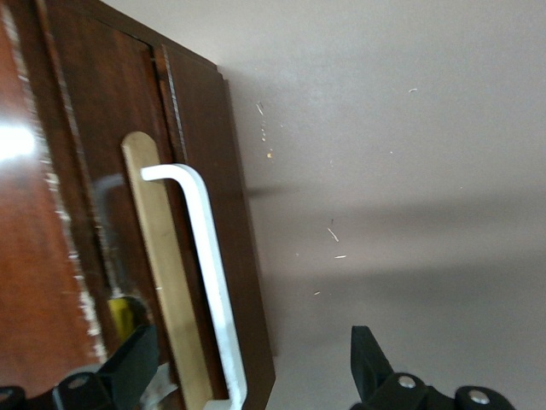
Of the spot at (167, 56) and the white handle at (209, 273), which has the smaller depth? Answer: the white handle at (209, 273)
Say which is more distant from the camera: the spot at (427, 324) or the spot at (194, 293). Answer: the spot at (427, 324)
The spot at (339, 269): less than 80 cm from camera? Return a boolean. Answer: true
Give me the direct distance from the white handle at (209, 273) to the spot at (415, 347). Measure in cm. Answer: 25.1 cm
